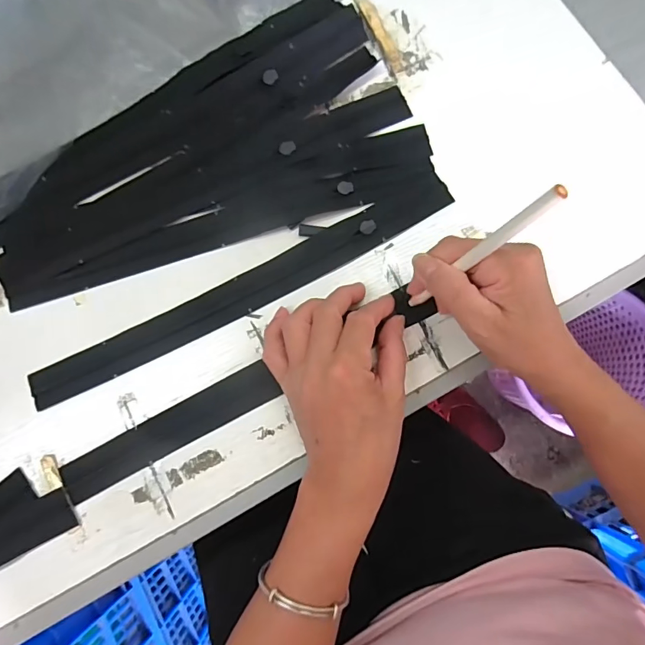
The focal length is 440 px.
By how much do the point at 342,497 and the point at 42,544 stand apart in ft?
0.746

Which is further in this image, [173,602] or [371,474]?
[173,602]

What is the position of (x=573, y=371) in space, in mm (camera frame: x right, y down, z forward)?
(163, 32, 283)

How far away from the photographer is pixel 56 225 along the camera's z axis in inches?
14.03

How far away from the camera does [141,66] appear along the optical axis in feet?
1.265

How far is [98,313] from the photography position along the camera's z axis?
348 mm

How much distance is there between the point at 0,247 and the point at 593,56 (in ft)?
1.670

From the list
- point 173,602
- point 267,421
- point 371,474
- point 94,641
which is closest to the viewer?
point 371,474

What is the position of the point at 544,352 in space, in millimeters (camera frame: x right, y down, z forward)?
(141, 19, 278)

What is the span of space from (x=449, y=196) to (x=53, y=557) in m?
0.398

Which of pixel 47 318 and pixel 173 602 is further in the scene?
pixel 173 602

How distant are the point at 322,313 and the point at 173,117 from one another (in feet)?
0.685

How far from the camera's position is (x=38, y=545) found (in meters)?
0.322

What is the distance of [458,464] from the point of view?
0.484 m

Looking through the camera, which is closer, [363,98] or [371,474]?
[371,474]

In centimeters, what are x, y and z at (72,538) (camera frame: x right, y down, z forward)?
(-18.1, 15.6, 32.1)

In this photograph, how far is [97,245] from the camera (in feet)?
1.165

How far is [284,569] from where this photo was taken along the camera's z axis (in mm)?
291

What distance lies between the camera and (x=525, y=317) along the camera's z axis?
0.874 feet

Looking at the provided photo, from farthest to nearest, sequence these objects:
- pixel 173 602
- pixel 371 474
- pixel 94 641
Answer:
pixel 173 602 → pixel 94 641 → pixel 371 474

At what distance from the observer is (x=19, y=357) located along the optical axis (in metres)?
0.345

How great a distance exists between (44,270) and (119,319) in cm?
7.1

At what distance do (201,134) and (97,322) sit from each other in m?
0.174
